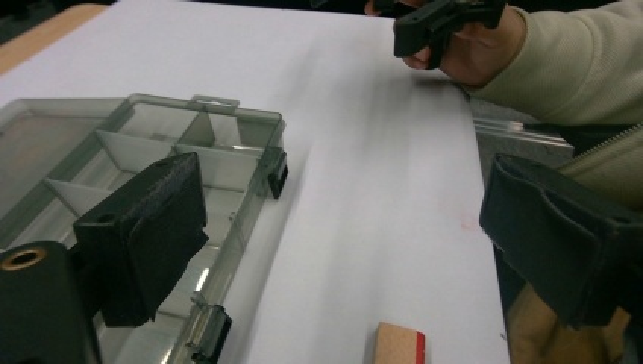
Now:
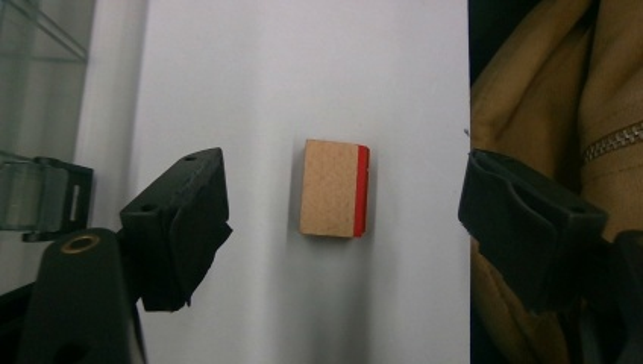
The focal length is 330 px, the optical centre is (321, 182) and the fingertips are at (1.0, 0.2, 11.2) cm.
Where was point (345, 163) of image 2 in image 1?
[407, 343]
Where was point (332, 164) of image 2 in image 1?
[398, 342]
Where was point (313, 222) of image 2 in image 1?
out of view
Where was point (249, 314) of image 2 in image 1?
out of view
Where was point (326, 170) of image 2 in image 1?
[393, 346]
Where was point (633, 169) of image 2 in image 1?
out of view
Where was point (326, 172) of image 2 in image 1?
[393, 348]
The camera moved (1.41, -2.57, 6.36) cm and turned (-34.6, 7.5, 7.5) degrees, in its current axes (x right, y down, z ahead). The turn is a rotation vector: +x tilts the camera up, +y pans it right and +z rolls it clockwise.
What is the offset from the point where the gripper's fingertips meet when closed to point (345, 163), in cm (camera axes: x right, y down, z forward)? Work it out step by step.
Match in image 1: (407, 343)
Lens distortion: small
With the camera's turn undone = (407, 343) rotated by (34.6, -7.5, -7.5) degrees = (361, 123)
Shift in y = 123 - 163 = -40 px
Pixels from centre = 123 - 182 = -59 px
Depth = (focal length * move down - pixels from centre * move ahead) / shift = (330 * (-2.57) - (-59) * 6.36) / (-40) = (-848.1 - (-375.24)) / (-40) = -472.86 / (-40) = 11.8 cm
Right of the camera = (x - centre x) * depth / focal length = (345 - 321) * 11.8 / 330 = 0.9 cm
Down from the camera = (y - centre y) * depth / focal length = (163 - 182) * 11.8 / 330 = -0.7 cm
From the fingertips = (right, down, depth) - fingertips = (0.9, -0.7, 11.8) - (1.0, 0.2, 11.2) = (-0.1, -0.9, 0.6) cm
Between the fingers? maybe
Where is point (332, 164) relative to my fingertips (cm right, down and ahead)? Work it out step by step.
Match in image 1: (398, 342)
Lens distortion: small
With the camera's turn undone = (398, 342) rotated by (34.6, -7.5, -7.5) degrees = (354, 123)
Shift in y = 123 - 164 = -41 px
Pixels from centre = 123 - 182 = -59 px
Depth = (focal length * move down - pixels from centre * move ahead) / shift = (330 * (-2.57) - (-59) * 6.36) / (-41) = (-848.1 - (-375.24)) / (-41) = -472.86 / (-41) = 11.5 cm
Right of the camera = (x - centre x) * depth / focal length = (332 - 321) * 11.5 / 330 = 0.4 cm
Down from the camera = (y - centre y) * depth / focal length = (164 - 182) * 11.5 / 330 = -0.6 cm
From the fingertips = (right, down, depth) - fingertips = (0.4, -0.6, 11.5) - (1.0, 0.2, 11.2) = (-0.6, -0.8, 0.3) cm
Between the fingers? maybe
